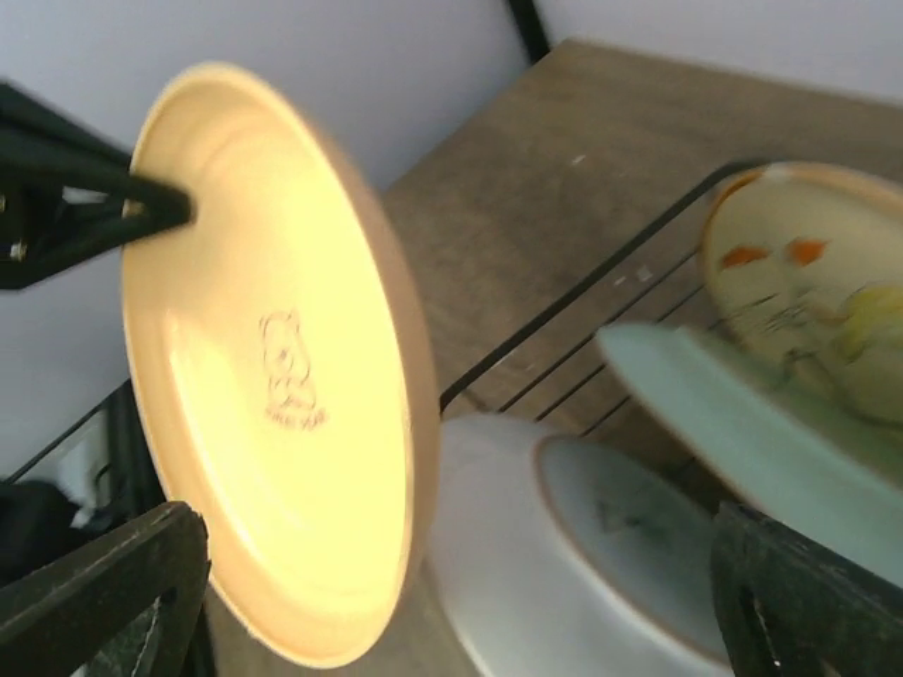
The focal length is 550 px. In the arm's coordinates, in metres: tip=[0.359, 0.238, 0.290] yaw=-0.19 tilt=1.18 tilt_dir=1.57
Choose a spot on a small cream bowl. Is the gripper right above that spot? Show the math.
Small cream bowl: at (565, 564)
Going straight down, the gripper lands at: (598, 650)
Offset right in the image ≈ -0.008 m
Offset up in the image ≈ 0.027 m
Image right, in the arm's axes = (cos(yaw), sin(yaw)) = (cos(-0.19), sin(-0.19)) = (0.982, -0.189)
Image up, in the arm's axes = (-sin(yaw), cos(yaw)) = (0.189, 0.982)
Move = offset right × image right + offset up × image up = -0.008 × (0.982, -0.189) + 0.027 × (0.189, 0.982) = (-0.003, 0.028) m
New position = tip + move = (0.359, 0.238) + (-0.003, 0.028) = (0.356, 0.266) m
Distance to move = √((-0.003)² + 0.028²) = 0.028 m
Lined up (within 0.02 m)? 0.028 ≥ 0.02, so no
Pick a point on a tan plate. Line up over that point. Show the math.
Tan plate: at (268, 367)
Going straight down, the gripper lands at: (598, 650)
Offset right in the image ≈ -0.104 m
Offset up in the image ≈ 0.098 m
Image right, in the arm's axes = (cos(yaw), sin(yaw)) = (cos(-0.19), sin(-0.19)) = (0.982, -0.189)
Image up, in the arm's axes = (-sin(yaw), cos(yaw)) = (0.189, 0.982)
Move = offset right × image right + offset up × image up = -0.104 × (0.982, -0.189) + 0.098 × (0.189, 0.982) = (-0.084, 0.116) m
New position = tip + move = (0.359, 0.238) + (-0.084, 0.116) = (0.275, 0.354) m
Distance to move = √((-0.084)² + 0.116²) = 0.143 m
Already lined up (within 0.02 m)? 0.143 ≥ 0.02, so no
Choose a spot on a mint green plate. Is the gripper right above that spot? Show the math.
Mint green plate: at (735, 422)
Going straight down, the gripper lands at: (598, 650)
Offset right in the image ≈ 0.058 m
Offset up in the image ≈ 0.065 m
Image right, in the arm's axes = (cos(yaw), sin(yaw)) = (cos(-0.19), sin(-0.19)) = (0.982, -0.189)
Image up, in the arm's axes = (-sin(yaw), cos(yaw)) = (0.189, 0.982)
Move = offset right × image right + offset up × image up = 0.058 × (0.982, -0.189) + 0.065 × (0.189, 0.982) = (0.069, 0.053) m
New position = tip + move = (0.359, 0.238) + (0.069, 0.053) = (0.428, 0.291) m
Distance to move = √(0.069² + 0.053²) = 0.087 m
Lined up (within 0.02 m)? 0.087 ≥ 0.02, so no
